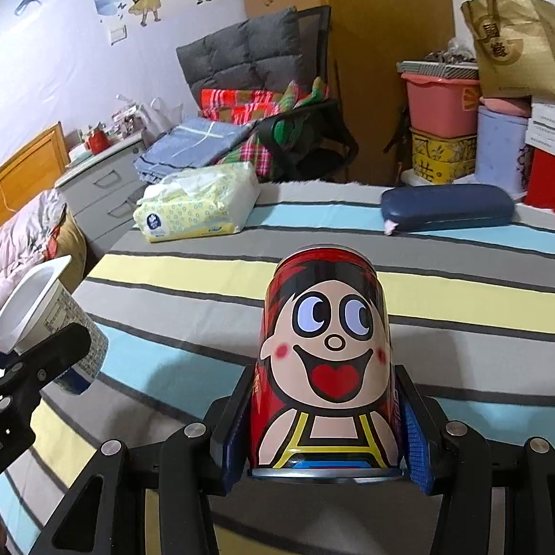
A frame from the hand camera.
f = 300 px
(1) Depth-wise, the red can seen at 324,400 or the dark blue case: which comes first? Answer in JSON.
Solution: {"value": "red can"}
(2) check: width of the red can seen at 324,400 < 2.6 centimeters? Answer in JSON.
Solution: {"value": false}
